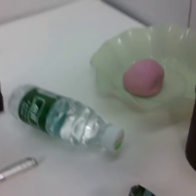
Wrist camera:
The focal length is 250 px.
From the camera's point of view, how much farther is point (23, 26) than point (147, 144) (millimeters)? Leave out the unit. 345
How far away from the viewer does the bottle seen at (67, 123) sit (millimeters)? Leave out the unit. 320
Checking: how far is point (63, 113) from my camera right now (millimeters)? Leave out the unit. 324
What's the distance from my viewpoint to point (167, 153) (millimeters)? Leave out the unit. 323
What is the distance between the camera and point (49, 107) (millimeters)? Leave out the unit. 330
